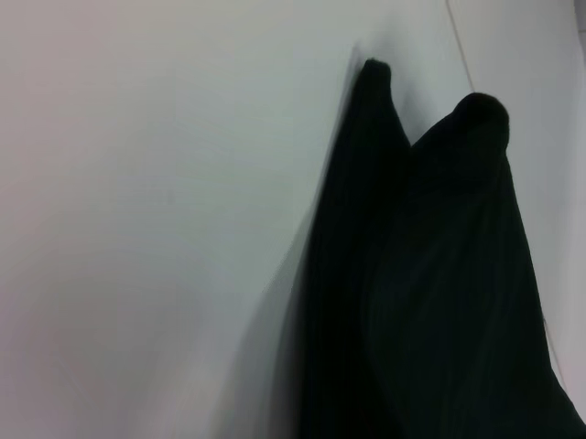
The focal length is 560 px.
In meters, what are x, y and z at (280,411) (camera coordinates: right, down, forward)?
(-0.002, 0.063, 0.186)

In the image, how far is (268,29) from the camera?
19.0cm

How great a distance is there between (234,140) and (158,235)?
0.044m

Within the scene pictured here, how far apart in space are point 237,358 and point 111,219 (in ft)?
0.202

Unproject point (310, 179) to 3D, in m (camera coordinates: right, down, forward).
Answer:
(0.009, -0.016, 0.209)

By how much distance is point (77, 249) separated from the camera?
12.4cm

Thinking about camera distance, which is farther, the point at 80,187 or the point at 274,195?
the point at 274,195

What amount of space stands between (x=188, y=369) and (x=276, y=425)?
48 mm

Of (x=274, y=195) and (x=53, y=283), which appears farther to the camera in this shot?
(x=274, y=195)

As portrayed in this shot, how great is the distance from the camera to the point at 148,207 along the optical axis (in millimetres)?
142

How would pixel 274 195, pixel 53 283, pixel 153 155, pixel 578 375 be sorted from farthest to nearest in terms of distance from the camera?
pixel 578 375
pixel 274 195
pixel 153 155
pixel 53 283

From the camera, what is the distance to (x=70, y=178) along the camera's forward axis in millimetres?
124

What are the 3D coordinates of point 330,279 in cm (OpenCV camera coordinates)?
(1.6, 2.1, 20.7)

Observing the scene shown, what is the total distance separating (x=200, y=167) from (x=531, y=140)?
476mm

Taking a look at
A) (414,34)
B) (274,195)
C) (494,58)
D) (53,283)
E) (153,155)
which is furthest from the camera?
(494,58)

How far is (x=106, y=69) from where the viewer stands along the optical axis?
13.3 centimetres

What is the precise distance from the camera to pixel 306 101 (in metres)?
0.209

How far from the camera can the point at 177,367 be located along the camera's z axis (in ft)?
0.486

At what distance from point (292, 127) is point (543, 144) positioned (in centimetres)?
48.6

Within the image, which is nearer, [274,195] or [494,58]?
[274,195]

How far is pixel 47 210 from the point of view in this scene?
11.9 cm

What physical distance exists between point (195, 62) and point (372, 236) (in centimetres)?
10.6

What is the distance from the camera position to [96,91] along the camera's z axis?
131mm
